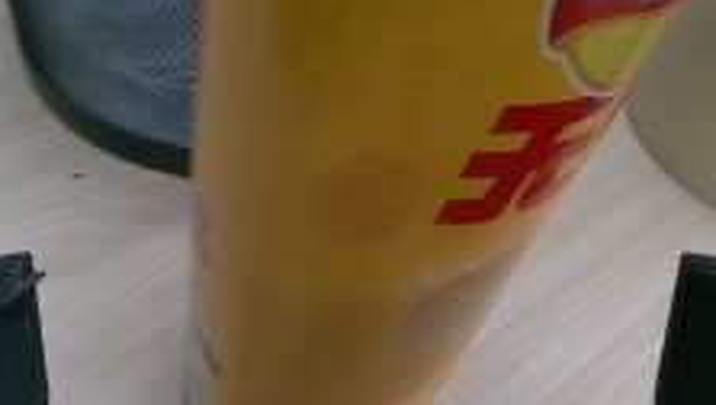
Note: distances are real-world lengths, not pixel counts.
est. distance pixel (101,17) to pixel (72,78): 3.6 centimetres
pixel (187,17) z-depth: 22.5 centimetres
can pixel: (383,168)
